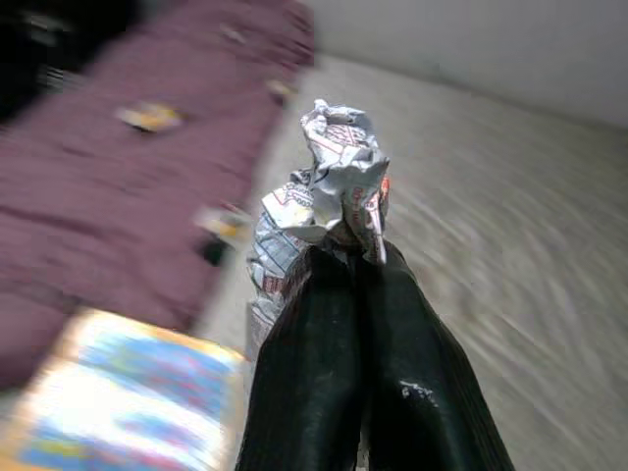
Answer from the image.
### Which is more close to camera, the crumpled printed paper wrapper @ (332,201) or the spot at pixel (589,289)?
crumpled printed paper wrapper @ (332,201)

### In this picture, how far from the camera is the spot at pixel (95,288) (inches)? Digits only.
17.6

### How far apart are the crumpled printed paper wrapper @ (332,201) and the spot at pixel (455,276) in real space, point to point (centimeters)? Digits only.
60.1

